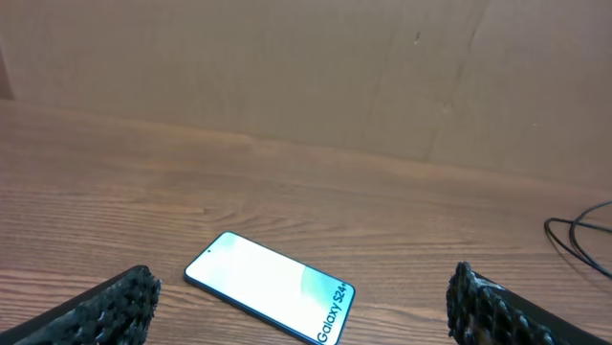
side-to-side offset of the phone at (270, 287) from fingertips
Answer in millimetres. Roughly is fine. Say it as you would aloud. thirty-five millimetres to the left
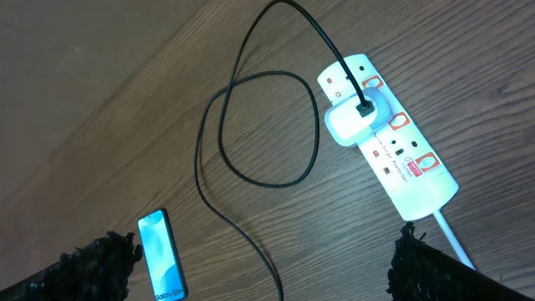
side-to-side offset of the socket at (410, 170) from fingertips
Answer in millimetres. Roughly is fine. Say it as you would aloud. one hundred fifty-eight millimetres to the right
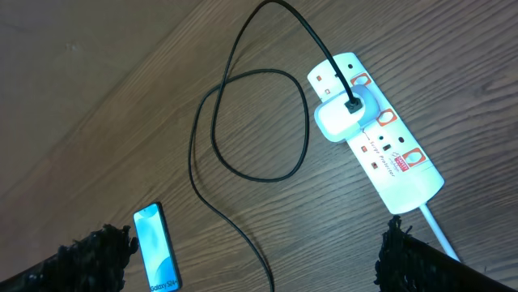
side-to-side offset of the socket from fingertips
Answer in millimetres. Roughly is fine. Say it as you would aloud. one hundred fifty millimetres to the right
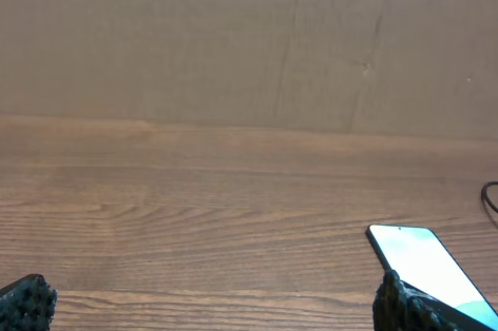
side-to-side offset of the phone at (423, 260) from fingertips
Answer in millimetres. Roughly is fine. Say it as you would aloud. two hundred nine millimetres to the right
